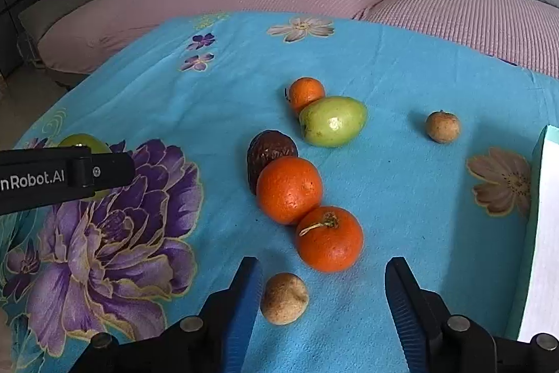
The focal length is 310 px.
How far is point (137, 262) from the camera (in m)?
0.17
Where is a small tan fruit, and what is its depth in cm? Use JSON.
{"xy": [285, 298], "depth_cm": 13.8}
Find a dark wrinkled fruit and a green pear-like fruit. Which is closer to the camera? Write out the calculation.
Dark wrinkled fruit: at (269, 153), depth ≈ 19.0 cm
Green pear-like fruit: at (333, 121), depth ≈ 21.0 cm
Depths: 19.0 < 21.0
Closer to the camera: dark wrinkled fruit
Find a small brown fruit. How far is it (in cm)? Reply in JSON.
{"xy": [443, 126], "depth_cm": 21.0}
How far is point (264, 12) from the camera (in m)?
0.41
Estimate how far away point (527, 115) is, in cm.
23.8
